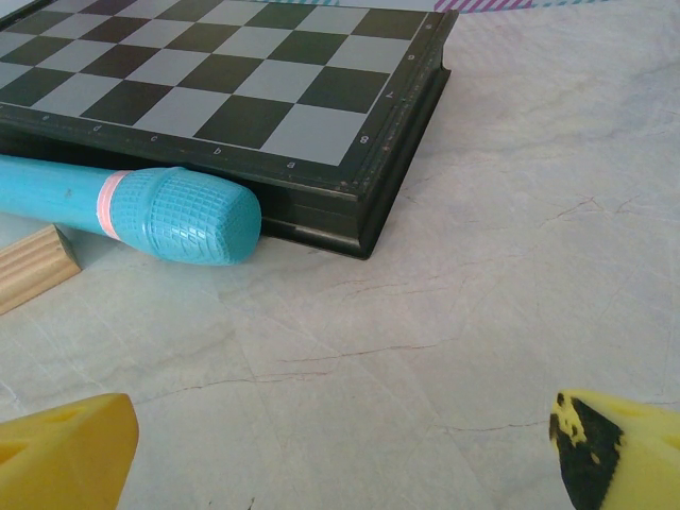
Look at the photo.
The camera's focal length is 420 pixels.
In terms of distance to the camera, which is greater: the chessboard located at (x=245, y=74) or the surface at (x=582, y=492)?
A: the chessboard located at (x=245, y=74) B: the surface at (x=582, y=492)
-> A: the chessboard located at (x=245, y=74)
In terms of distance to the camera, which is greater: the surface at (x=430, y=482) or the surface at (x=330, y=210)?
A: the surface at (x=330, y=210) B: the surface at (x=430, y=482)
-> A: the surface at (x=330, y=210)
In terms of distance to the camera, which is greater: the surface at (x=476, y=32) or the surface at (x=18, y=152)?
A: the surface at (x=18, y=152) B: the surface at (x=476, y=32)
-> B: the surface at (x=476, y=32)
Can you tell how far the surface at (x=310, y=189) is from the camera?
A: 4.9 in B: 7.0 in C: 9.8 in D: 3.5 in
-> B: 7.0 in
